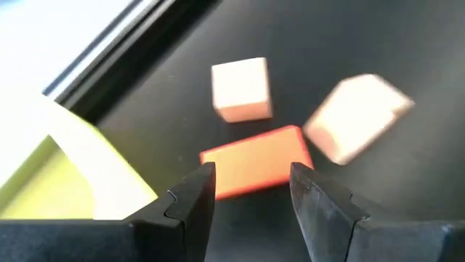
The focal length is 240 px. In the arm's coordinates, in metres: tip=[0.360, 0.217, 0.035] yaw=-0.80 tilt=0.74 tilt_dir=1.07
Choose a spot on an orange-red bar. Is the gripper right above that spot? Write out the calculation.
Orange-red bar: at (255, 164)
Going straight down, the gripper lands at: (262, 180)
Error right in the image ~ -0.003 m
Error up in the image ~ 0.008 m
Image right, in the arm's axes = (cos(yaw), sin(yaw)) = (cos(-0.80), sin(-0.80)) = (0.697, -0.717)
Image up, in the arm's axes = (-sin(yaw), cos(yaw)) = (0.717, 0.697)
Move = error right * image right + error up * image up = -0.003 * (0.697, -0.717) + 0.008 * (0.717, 0.697) = (0.004, 0.008) m
Target = tip + move = (0.360, 0.217) + (0.004, 0.008) = (0.364, 0.225) m
Distance to move = sqrt(0.004**2 + 0.008**2) = 0.009 m
Lined up (within 0.02 m)? 0.009 < 0.02, so yes
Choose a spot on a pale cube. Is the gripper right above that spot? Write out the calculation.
Pale cube: at (241, 89)
Going straight down, the gripper lands at: (262, 180)
Error right in the image ~ -0.007 m
Error up in the image ~ 0.049 m
Image right, in the arm's axes = (cos(yaw), sin(yaw)) = (cos(-0.80), sin(-0.80)) = (0.697, -0.717)
Image up, in the arm's axes = (-sin(yaw), cos(yaw)) = (0.717, 0.697)
Move = error right * image right + error up * image up = -0.007 * (0.697, -0.717) + 0.049 * (0.717, 0.697) = (0.030, 0.039) m
Target = tip + move = (0.360, 0.217) + (0.030, 0.039) = (0.390, 0.256) m
Distance to move = sqrt(0.030**2 + 0.039**2) = 0.049 m
Lined up (within 0.02 m)? 0.049 >= 0.02, so no
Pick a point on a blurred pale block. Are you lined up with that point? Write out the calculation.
Blurred pale block: at (356, 116)
Going straight down, the gripper lands at: (262, 180)
Error right in the image ~ 0.053 m
Error up in the image ~ 0.031 m
Image right, in the arm's axes = (cos(yaw), sin(yaw)) = (cos(-0.80), sin(-0.80)) = (0.697, -0.717)
Image up, in the arm's axes = (-sin(yaw), cos(yaw)) = (0.717, 0.697)
Move = error right * image right + error up * image up = 0.053 * (0.697, -0.717) + 0.031 * (0.717, 0.697) = (0.059, -0.016) m
Target = tip + move = (0.360, 0.217) + (0.059, -0.016) = (0.419, 0.201) m
Distance to move = sqrt(0.059**2 + (-0.016)**2) = 0.061 m
Lined up (within 0.02 m)? 0.061 >= 0.02, so no
